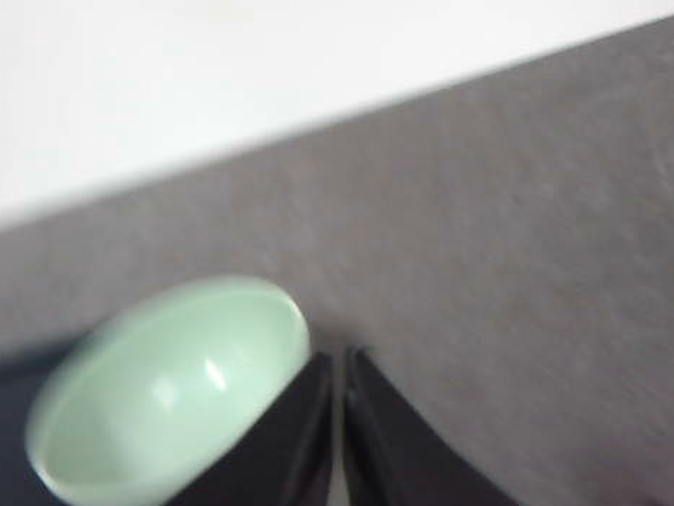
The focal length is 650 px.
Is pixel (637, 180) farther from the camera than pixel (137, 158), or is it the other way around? pixel (137, 158)
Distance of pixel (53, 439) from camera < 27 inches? yep
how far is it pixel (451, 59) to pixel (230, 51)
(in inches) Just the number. 9.4
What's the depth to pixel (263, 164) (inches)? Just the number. 26.8
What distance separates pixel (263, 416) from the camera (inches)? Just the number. 3.9
